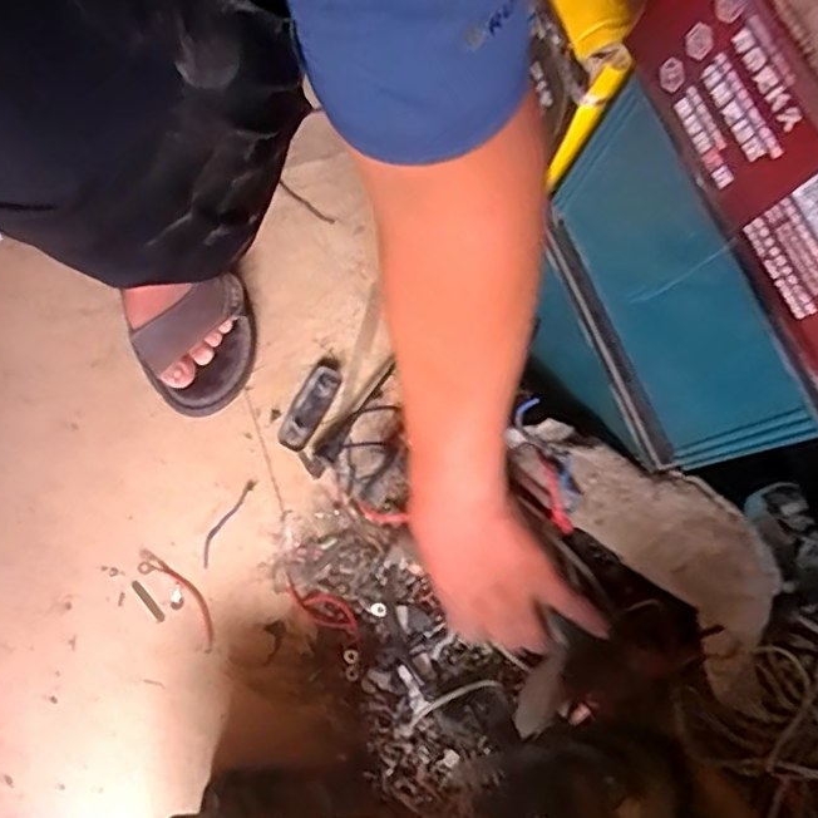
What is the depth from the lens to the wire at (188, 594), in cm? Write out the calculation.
Edges: (141, 550), (214, 639)
True size across the view ≈ 10.3 cm
Size in the image = √((214 - 141)² + (639 - 550)²) = 115 px
Focal length ≈ 710 px
Distance from the camera = focal length × true size / size in the image = 710 × 10.3 / 115 = 63.6 cm
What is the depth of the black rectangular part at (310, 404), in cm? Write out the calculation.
Edges: (335, 359), (286, 448)
True size across the view ≈ 9.6 cm
Size in the image = √((335 - 286)² + (448 - 359)²) = 102 px
Distance from the camera = focal length × true size / size in the image = 710 × 9.6 / 102 = 66.8 cm
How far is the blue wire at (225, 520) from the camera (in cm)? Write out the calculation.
Edges: (254, 479), (202, 567)
True size across the view ≈ 9.3 cm
Size in the image = √((254 - 202)² + (567 - 479)²) = 102 px
Distance from the camera = focal length × true size / size in the image = 710 × 9.3 / 102 = 64.7 cm
